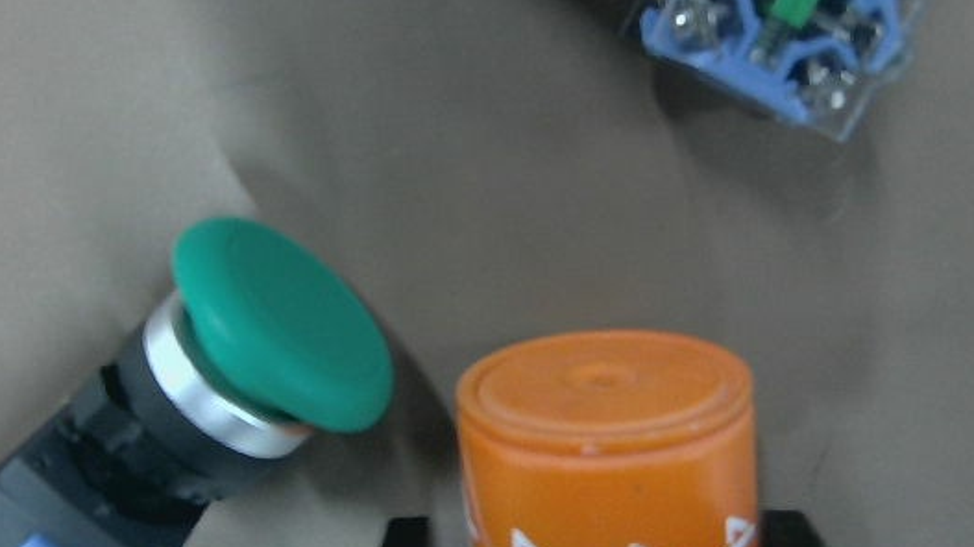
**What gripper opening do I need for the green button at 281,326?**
around 3.8 centimetres

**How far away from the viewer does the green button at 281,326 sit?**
around 11.9 centimetres

